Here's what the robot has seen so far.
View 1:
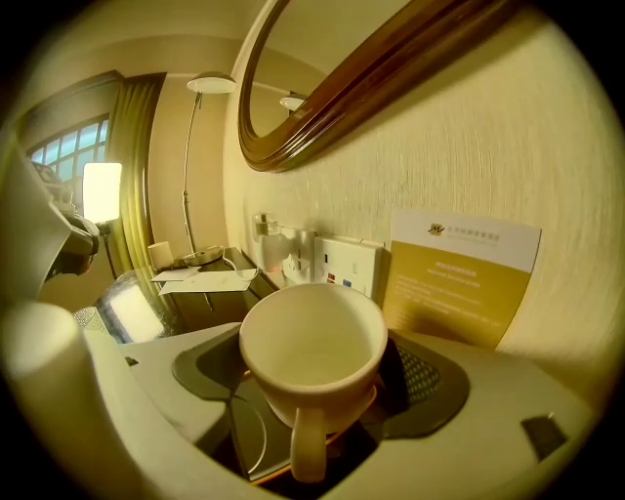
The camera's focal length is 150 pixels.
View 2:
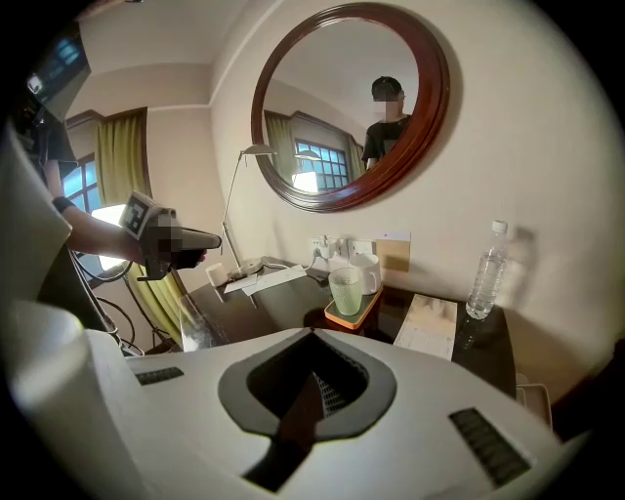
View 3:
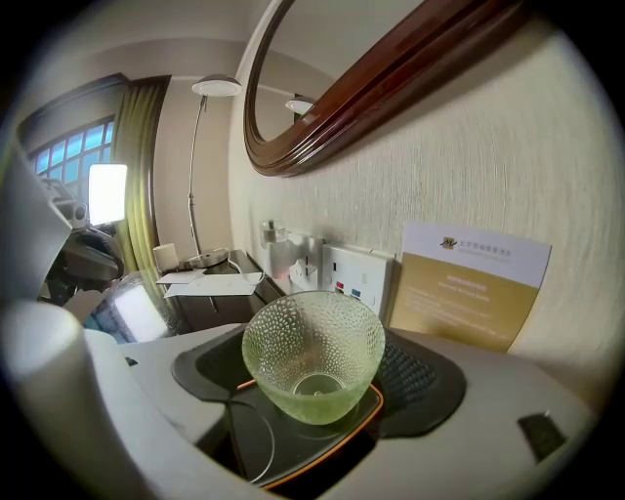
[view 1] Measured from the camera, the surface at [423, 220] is 8.7 centimeters away.
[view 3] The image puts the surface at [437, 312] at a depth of 8.8 centimeters.
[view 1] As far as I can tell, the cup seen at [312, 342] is 10.7 centimeters from the camera.
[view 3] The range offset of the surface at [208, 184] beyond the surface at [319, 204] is 75.8 centimeters.
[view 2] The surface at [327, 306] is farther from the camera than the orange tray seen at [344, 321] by 8.5 centimeters.
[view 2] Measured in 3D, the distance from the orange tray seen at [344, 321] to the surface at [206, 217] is 135.0 centimeters.
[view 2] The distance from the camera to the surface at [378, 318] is 32.7 centimeters.
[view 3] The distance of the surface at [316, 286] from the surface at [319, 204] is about 11.1 centimeters.
